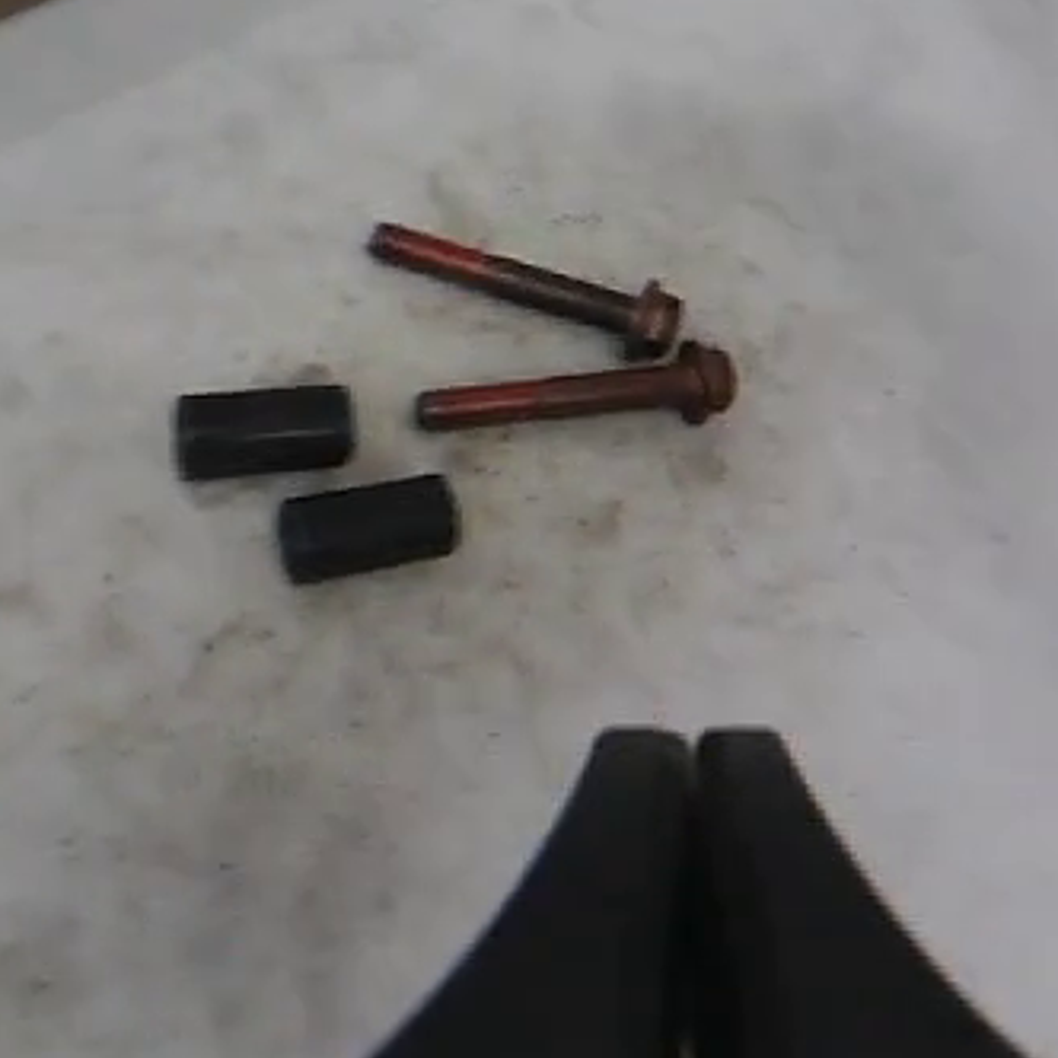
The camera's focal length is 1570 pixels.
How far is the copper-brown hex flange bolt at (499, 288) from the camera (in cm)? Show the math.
Actual span ≈ 6.8 cm
Endpoints: (388, 263), (677, 328)
Apparent span = √((677 − 388)² + (328 − 263)²) = 296 px
Distance from the camera = focal length × actual span / apparent span = 1570 × 6.8 / 296 = 36.1 cm
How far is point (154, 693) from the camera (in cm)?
30.1
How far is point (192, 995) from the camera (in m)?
0.280
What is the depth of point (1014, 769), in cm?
35.7
